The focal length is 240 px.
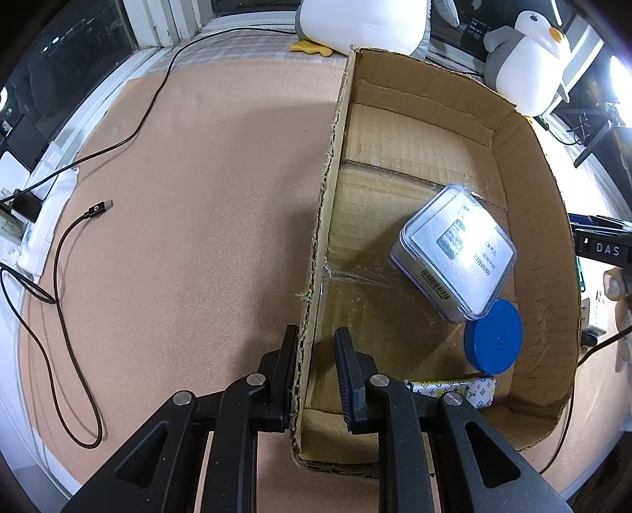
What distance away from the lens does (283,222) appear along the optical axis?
0.153 meters

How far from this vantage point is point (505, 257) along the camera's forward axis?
122mm

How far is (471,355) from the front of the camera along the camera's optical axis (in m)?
0.119

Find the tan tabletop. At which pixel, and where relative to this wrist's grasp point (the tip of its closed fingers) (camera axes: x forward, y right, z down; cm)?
(205, 205), offset (2.4, -7.6, -7.9)

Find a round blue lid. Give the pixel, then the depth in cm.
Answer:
(494, 337), 11.8 cm

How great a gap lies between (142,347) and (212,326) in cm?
5.7

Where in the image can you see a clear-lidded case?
(454, 253)

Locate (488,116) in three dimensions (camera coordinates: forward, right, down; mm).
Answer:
(152, 167, -147)

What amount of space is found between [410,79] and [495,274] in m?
0.170

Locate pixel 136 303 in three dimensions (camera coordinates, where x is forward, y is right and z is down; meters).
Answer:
(0.134, -0.123, 0.024)

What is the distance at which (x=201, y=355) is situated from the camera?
129 millimetres

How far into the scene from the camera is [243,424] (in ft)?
0.187

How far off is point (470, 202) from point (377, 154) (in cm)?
7.7

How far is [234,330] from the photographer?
0.440 ft

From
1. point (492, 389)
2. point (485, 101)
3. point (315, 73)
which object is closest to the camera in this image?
point (492, 389)

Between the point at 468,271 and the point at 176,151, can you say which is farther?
the point at 176,151

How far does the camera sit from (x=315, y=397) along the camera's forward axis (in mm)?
122

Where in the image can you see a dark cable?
(57,311)

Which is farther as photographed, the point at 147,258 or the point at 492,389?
the point at 147,258

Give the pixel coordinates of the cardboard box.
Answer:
[545, 245]

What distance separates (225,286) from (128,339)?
0.084m

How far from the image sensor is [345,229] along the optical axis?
14.9 cm
